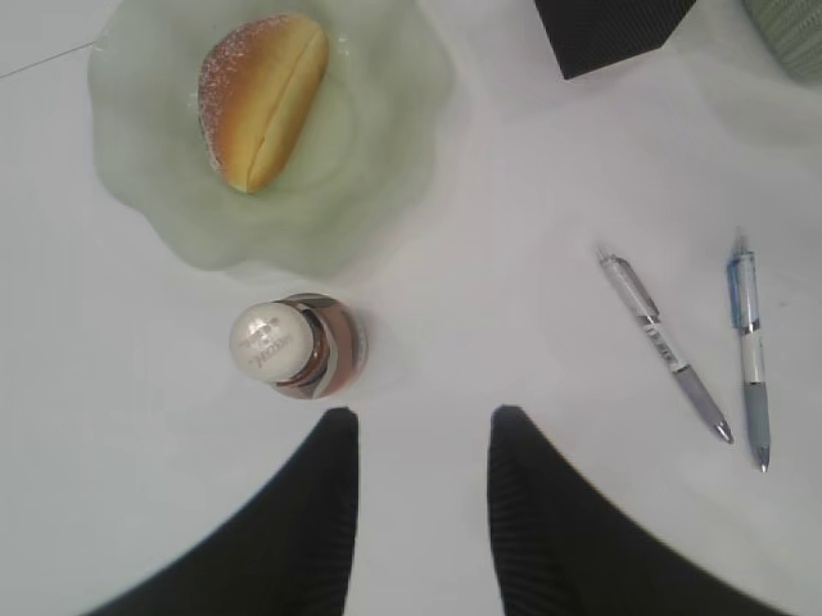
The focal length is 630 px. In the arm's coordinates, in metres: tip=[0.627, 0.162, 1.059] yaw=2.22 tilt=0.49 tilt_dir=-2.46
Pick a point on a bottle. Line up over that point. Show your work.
Bottle: at (301, 343)
Where the gripper would land: (423, 389)
Error right in the picture ≈ -0.049 m
Error up in the picture ≈ 0.025 m
Picture right, in the arm's axes = (cos(yaw), sin(yaw)) = (cos(2.22), sin(2.22)) = (-0.605, 0.797)
Picture up, in the arm's axes = (-sin(yaw), cos(yaw)) = (-0.797, -0.605)
Move = error right × picture right + error up × picture up = -0.049 × (-0.605, 0.797) + 0.025 × (-0.797, -0.605) = (0.010, -0.054) m
Target = tip + move = (0.627, 0.162) + (0.010, -0.054) = (0.637, 0.108) m
Distance to move = √(0.010² + (-0.054)²) = 0.055 m
Lined up already (within 0.02 m)? 0.055 ≥ 0.02, so no
